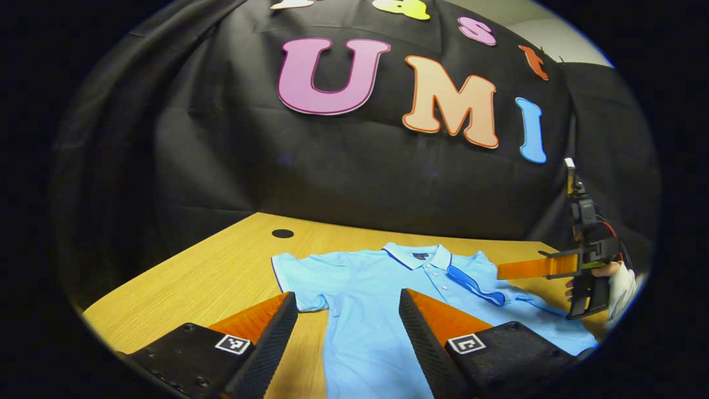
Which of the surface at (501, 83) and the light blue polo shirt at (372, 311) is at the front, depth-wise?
Looking at the surface at (501, 83) and the light blue polo shirt at (372, 311), what sits nearer the lens is the light blue polo shirt at (372, 311).
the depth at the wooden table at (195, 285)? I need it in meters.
Seen from the camera, the wooden table at (195, 285) lies at a depth of 0.202 m.
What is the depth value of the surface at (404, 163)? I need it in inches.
In camera coordinates, the surface at (404, 163) has a depth of 21.5 in.
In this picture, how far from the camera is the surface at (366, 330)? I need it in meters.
Looking through the camera, the surface at (366, 330) is about 0.190 m away.
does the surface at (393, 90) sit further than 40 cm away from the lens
yes
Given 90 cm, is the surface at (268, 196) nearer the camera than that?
yes
